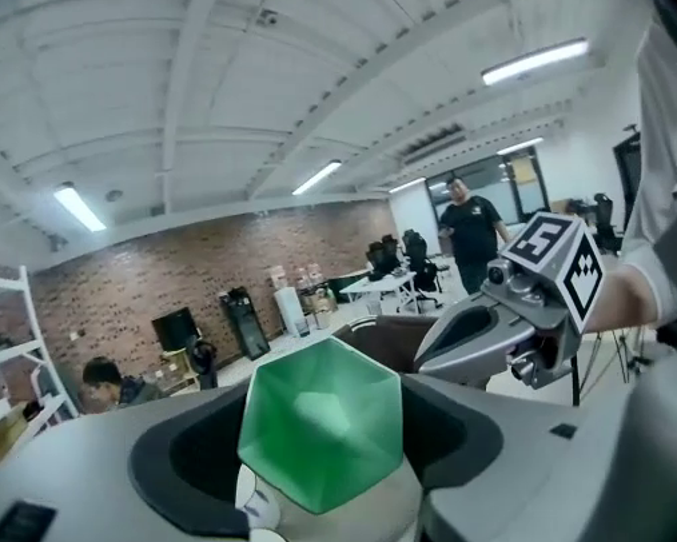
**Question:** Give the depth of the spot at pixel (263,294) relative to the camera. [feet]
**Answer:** 10.8 ft

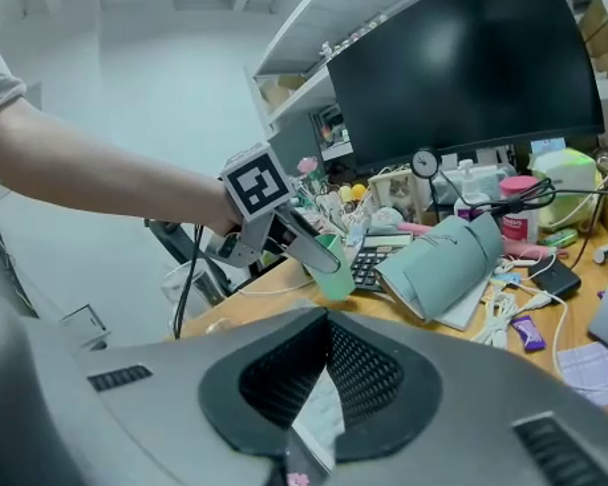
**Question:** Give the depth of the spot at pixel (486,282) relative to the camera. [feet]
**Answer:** 0.7 ft

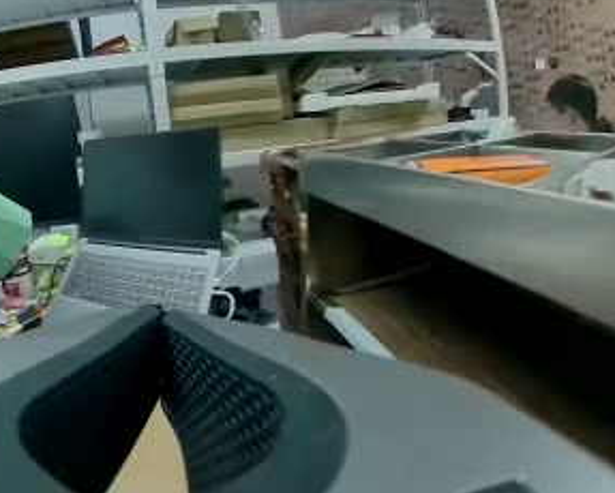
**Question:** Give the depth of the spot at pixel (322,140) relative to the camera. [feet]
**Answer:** 4.3 ft

